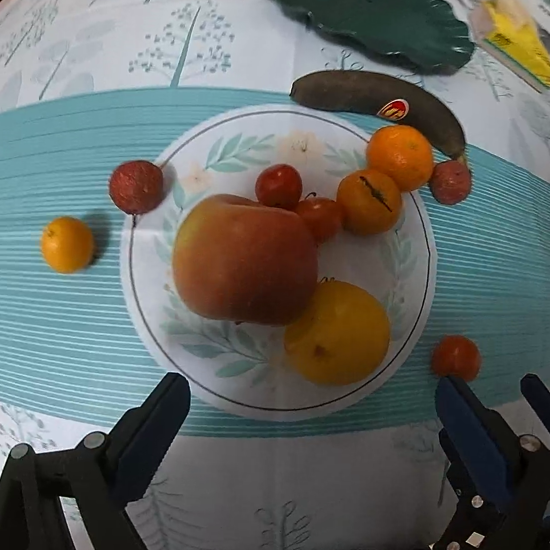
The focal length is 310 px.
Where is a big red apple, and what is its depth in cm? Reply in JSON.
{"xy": [243, 260], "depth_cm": 11.5}
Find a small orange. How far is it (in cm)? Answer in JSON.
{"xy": [67, 245], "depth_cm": 12.1}
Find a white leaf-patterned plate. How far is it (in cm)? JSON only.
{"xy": [221, 382], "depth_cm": 16.4}
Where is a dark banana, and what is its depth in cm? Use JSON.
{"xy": [375, 98], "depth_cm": 17.9}
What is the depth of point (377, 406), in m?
0.186
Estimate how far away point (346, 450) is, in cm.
17.9
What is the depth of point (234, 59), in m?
0.182
